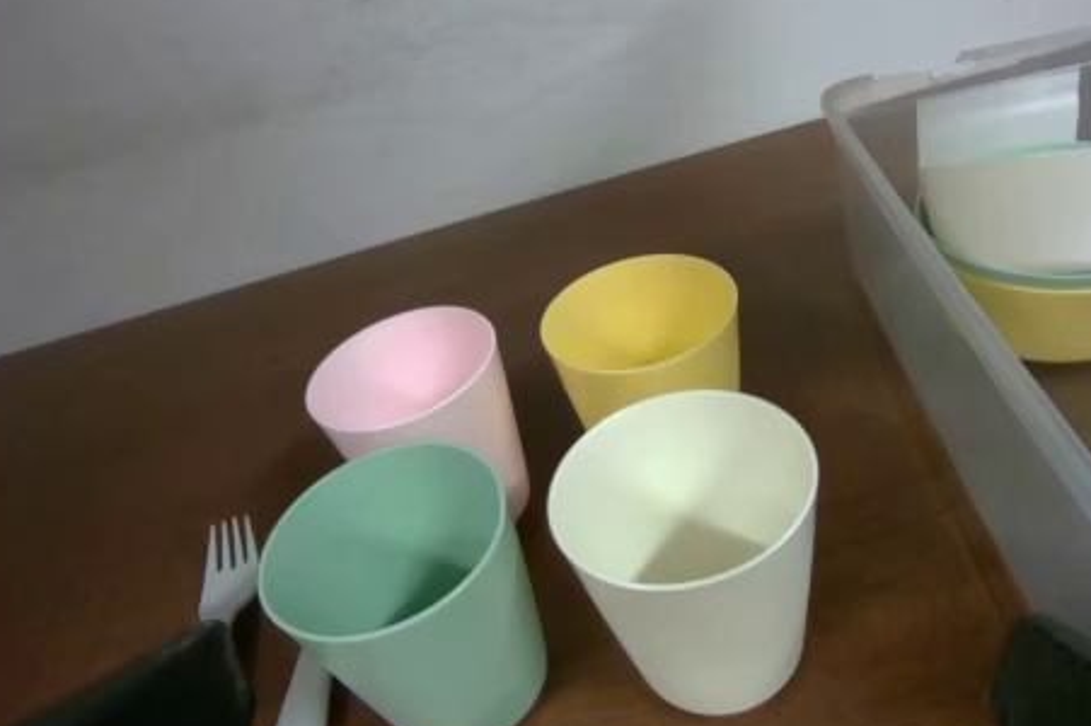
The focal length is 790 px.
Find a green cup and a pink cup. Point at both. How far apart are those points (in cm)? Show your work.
Green cup: at (397, 596), depth ≈ 29.0 cm
Pink cup: at (410, 383), depth ≈ 34.0 cm
Difference in the image plane ≈ 7.9 cm
Depth difference = 34.0 - 29.0 = 5.0 cm
Straight-line distance = sqrt(difference in the image plane^2 + depth difference^2) = sqrt(7.9^2 + 5.0^2) = 9.3 cm
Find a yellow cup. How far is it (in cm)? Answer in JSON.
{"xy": [639, 323], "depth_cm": 33.6}
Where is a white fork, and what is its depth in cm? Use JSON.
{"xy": [231, 545], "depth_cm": 37.2}
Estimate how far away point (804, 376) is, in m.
0.380
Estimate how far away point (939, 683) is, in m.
0.247
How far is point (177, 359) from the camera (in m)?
0.538
